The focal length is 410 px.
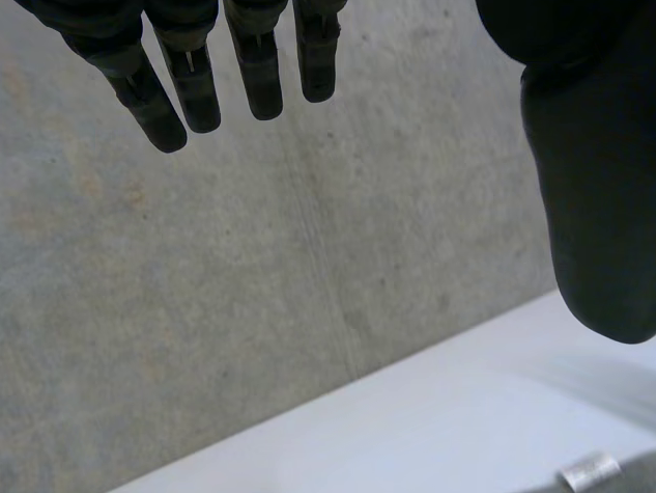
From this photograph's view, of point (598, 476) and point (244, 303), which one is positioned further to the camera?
point (244, 303)

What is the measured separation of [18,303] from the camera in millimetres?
552

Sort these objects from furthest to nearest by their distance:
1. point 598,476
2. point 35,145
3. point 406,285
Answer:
point 406,285 > point 35,145 > point 598,476

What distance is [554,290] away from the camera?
85.7cm

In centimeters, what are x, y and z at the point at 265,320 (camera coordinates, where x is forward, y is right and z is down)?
(66.4, -10.2, 12.0)

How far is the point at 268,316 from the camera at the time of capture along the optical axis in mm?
666

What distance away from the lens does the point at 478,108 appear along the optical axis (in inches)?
30.81

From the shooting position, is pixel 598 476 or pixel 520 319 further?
pixel 520 319

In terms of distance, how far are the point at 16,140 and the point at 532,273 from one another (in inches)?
36.16

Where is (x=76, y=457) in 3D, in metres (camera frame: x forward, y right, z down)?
(0.581, -0.364, 0.305)

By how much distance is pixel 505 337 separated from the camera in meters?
0.716

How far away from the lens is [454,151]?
2.524ft

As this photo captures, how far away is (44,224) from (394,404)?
0.564m

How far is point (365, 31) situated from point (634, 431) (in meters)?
0.685

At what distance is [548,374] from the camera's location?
58.2 centimetres

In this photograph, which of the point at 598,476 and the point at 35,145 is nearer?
the point at 598,476

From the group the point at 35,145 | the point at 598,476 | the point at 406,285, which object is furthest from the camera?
the point at 406,285

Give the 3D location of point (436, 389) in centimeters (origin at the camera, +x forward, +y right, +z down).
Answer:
(61.8, 16.6, 21.9)

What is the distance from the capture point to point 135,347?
0.602 m

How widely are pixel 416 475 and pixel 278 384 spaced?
0.933ft

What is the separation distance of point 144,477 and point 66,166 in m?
0.470

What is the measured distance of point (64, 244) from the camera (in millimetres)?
567

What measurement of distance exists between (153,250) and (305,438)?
35.7 cm
